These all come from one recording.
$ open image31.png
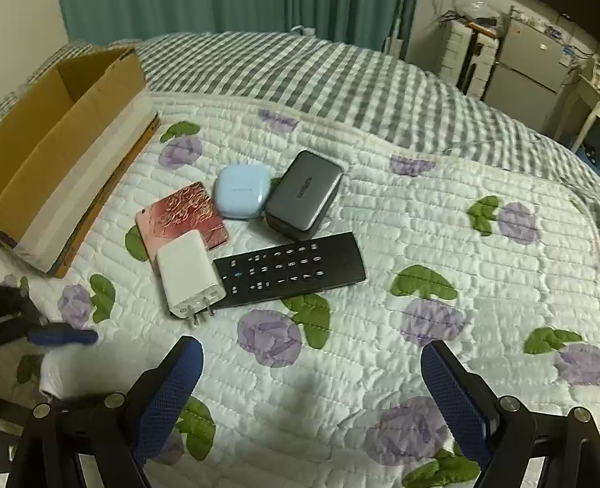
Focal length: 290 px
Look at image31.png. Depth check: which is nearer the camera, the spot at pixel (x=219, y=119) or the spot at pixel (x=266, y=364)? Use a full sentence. The spot at pixel (x=219, y=119) and the spot at pixel (x=266, y=364) differ in depth, and the closer of them is the spot at pixel (x=266, y=364).
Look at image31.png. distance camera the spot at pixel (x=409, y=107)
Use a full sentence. From the lens, the spot at pixel (x=409, y=107) is about 281 mm away.
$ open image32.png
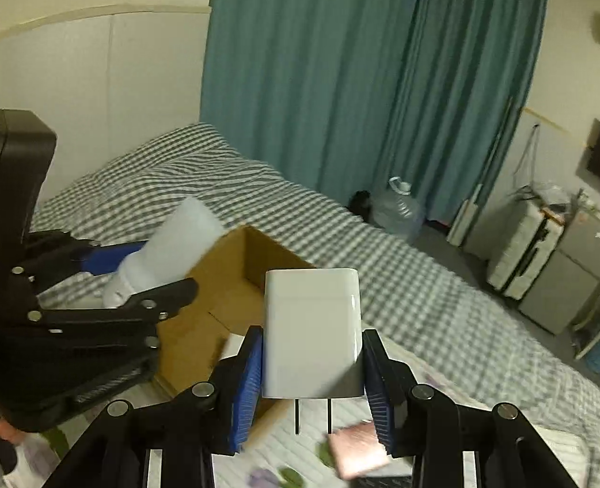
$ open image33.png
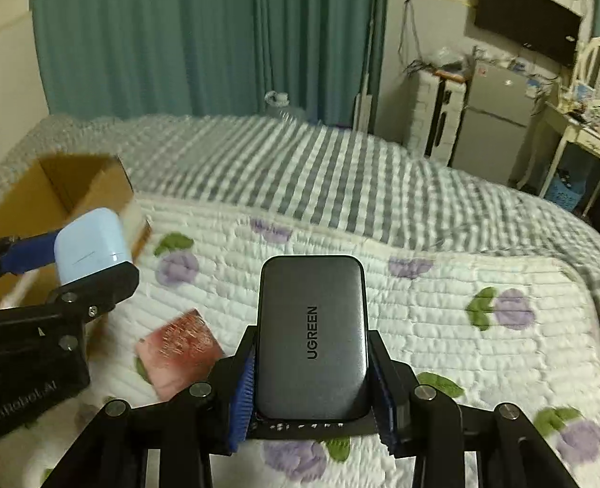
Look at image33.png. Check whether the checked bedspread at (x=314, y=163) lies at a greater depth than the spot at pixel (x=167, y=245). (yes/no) Yes
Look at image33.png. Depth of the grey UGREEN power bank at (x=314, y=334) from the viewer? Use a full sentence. The grey UGREEN power bank at (x=314, y=334) sits 107 mm from the camera.
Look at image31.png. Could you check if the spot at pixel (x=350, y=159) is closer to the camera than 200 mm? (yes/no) No
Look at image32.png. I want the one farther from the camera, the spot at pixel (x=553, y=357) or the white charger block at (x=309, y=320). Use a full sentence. As for the spot at pixel (x=553, y=357) and the white charger block at (x=309, y=320), the farther away is the spot at pixel (x=553, y=357).
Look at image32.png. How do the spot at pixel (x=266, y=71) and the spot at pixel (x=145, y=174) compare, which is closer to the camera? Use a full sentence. Comparing how far the spot at pixel (x=266, y=71) and the spot at pixel (x=145, y=174) are from the camera, the nearer is the spot at pixel (x=145, y=174).
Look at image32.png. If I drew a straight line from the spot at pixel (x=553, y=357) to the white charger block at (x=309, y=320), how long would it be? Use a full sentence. The spot at pixel (x=553, y=357) and the white charger block at (x=309, y=320) sit about 575 mm from each other.
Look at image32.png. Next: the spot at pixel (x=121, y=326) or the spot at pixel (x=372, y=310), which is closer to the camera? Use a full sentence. Between the spot at pixel (x=121, y=326) and the spot at pixel (x=372, y=310), the lens is nearest to the spot at pixel (x=121, y=326).
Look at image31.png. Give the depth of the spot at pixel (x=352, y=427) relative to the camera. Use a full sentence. The spot at pixel (x=352, y=427) appears at a camera distance of 144 mm.
